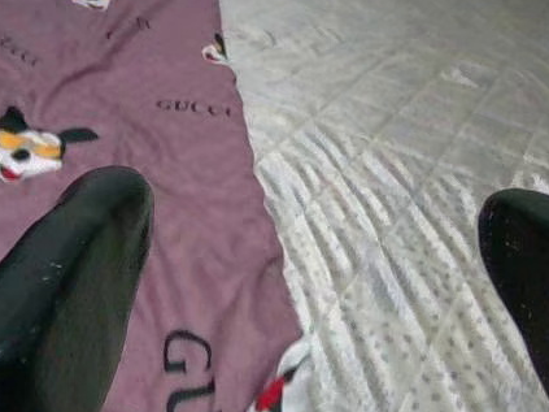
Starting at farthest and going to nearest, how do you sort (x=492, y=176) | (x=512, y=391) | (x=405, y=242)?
(x=492, y=176) > (x=405, y=242) > (x=512, y=391)

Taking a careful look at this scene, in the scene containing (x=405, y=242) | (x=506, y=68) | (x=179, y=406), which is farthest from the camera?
(x=506, y=68)

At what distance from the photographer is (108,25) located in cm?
88.1

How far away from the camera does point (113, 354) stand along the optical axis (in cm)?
8.8

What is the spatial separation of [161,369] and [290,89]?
53.8 centimetres

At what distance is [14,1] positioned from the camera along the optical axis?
2.975ft

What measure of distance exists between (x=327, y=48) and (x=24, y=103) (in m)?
0.54

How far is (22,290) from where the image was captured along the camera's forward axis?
64 millimetres

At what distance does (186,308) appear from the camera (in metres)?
0.47

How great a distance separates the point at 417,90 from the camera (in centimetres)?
89.0

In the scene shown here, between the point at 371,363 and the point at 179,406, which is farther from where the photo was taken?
the point at 371,363

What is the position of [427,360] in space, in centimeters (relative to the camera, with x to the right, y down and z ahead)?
(13.9, 14.0, 48.6)

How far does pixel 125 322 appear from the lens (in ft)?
0.31

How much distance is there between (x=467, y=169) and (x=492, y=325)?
26.7 centimetres

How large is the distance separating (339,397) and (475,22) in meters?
1.03

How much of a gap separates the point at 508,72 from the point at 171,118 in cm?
66.9

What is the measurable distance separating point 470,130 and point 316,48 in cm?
33.6

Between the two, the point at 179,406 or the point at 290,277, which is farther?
the point at 290,277

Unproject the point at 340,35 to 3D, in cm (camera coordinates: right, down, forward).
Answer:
(13.2, -34.1, 103.5)

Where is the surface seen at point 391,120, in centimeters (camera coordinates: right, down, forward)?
(17.9, -13.2, 80.3)

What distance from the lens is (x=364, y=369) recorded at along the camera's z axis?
47.2 centimetres

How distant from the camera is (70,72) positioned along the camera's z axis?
2.475 feet

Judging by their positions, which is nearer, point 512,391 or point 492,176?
point 512,391
